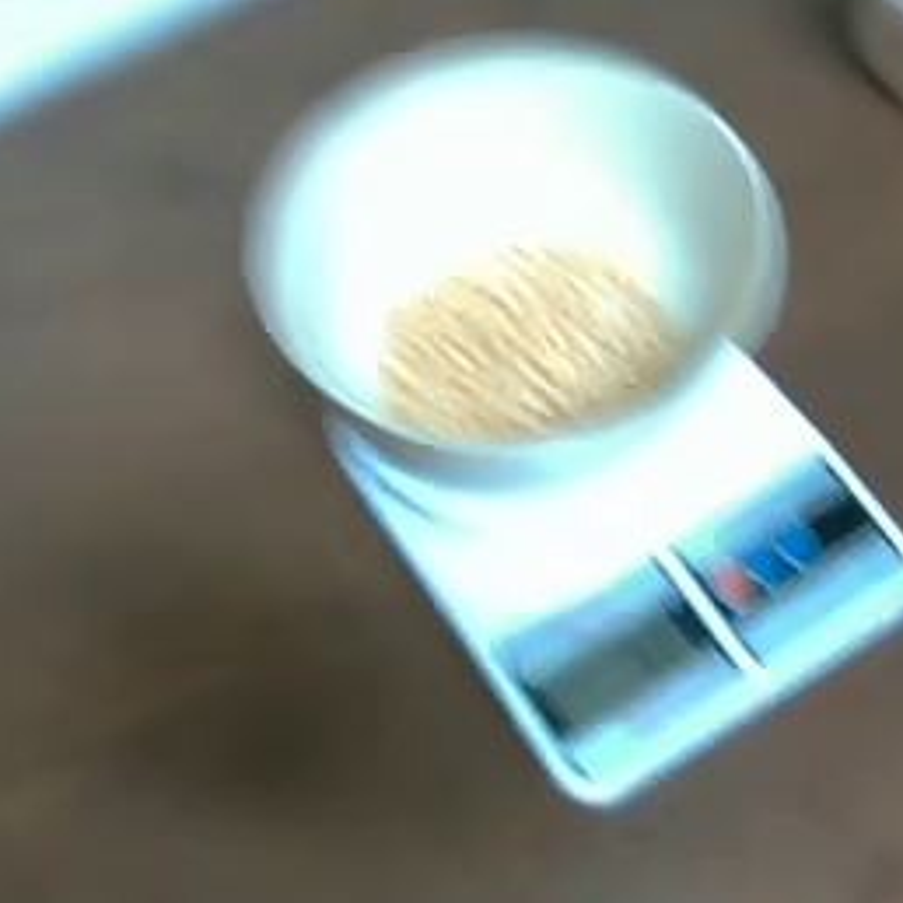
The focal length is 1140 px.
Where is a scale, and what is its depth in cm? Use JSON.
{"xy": [656, 589], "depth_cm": 40.0}
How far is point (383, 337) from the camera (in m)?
0.43
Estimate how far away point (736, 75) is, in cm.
53.2
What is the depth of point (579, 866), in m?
0.38
